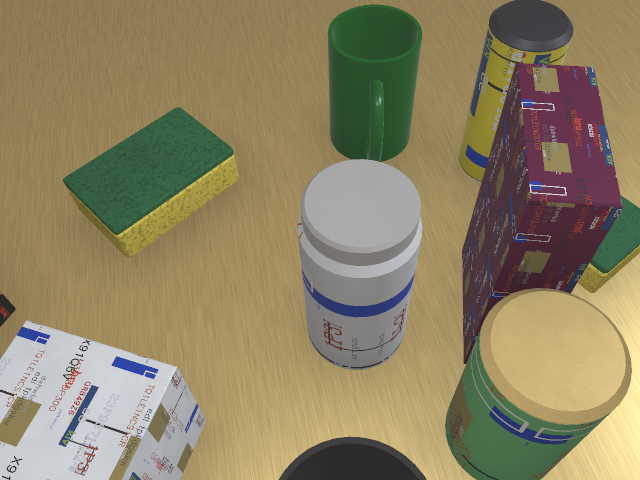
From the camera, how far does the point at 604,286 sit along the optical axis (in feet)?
1.40

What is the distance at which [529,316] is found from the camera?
27.8 centimetres

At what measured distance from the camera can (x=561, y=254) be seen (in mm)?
285

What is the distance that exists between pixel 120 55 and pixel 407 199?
409 mm

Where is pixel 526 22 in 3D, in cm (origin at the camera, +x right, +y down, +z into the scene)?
(13.1, -13.8, 38.5)

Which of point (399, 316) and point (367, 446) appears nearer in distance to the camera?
point (367, 446)

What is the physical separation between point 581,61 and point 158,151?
39.4 centimetres

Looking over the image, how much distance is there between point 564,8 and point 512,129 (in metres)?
0.39

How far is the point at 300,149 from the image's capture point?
1.676 ft

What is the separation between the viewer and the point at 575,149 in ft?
0.89

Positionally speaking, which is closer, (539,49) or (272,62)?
(539,49)

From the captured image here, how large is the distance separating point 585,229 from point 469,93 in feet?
1.00

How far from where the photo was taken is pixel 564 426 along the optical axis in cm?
25.6

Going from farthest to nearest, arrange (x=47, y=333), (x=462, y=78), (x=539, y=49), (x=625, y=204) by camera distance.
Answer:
(x=462, y=78) → (x=625, y=204) → (x=539, y=49) → (x=47, y=333)

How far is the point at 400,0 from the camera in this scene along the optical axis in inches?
24.78

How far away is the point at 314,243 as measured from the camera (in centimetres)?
29.7

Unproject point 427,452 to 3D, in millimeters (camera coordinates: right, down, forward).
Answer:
(64, 127, 363)
